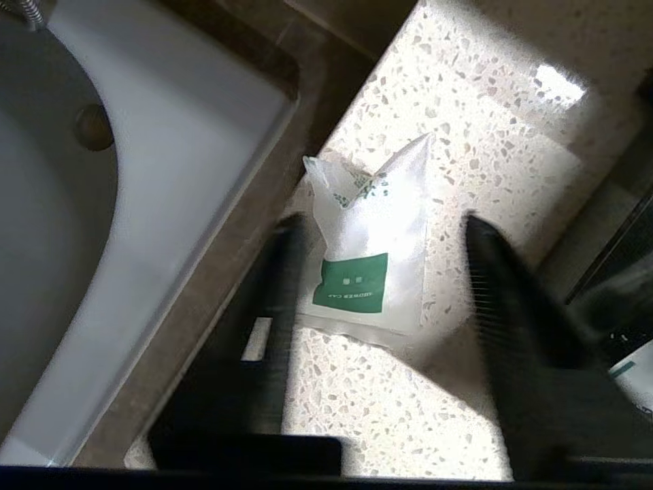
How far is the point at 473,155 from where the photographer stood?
0.646 ft

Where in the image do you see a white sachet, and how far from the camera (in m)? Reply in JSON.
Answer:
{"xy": [369, 261], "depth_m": 0.169}

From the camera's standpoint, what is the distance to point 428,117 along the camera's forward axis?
0.20 metres

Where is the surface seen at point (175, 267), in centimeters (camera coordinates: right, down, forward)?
(-15.3, 2.3, 45.6)

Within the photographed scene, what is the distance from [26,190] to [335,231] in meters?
0.87

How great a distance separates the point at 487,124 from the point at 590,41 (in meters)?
0.06

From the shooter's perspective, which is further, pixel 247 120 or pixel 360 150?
pixel 247 120

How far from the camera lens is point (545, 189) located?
0.20 meters

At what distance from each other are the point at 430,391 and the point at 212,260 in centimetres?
31.3

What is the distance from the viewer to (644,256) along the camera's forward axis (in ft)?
0.61

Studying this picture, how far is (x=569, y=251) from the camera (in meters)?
0.18

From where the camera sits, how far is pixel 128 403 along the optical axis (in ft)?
1.64

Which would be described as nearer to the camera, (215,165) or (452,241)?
(452,241)

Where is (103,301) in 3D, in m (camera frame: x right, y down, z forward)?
(-0.228, 0.058, 0.464)

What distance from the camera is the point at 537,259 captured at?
7.76 inches

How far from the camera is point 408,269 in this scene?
194 millimetres

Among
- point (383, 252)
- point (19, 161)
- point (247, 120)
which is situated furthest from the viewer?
point (19, 161)

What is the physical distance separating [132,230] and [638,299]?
42.7cm
